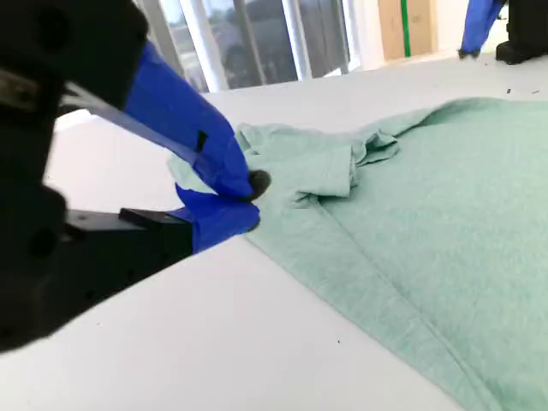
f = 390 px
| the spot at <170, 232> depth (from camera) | 3.8 in |
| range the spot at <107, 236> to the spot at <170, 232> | 0.7 in |
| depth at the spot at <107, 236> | 3.1 in |
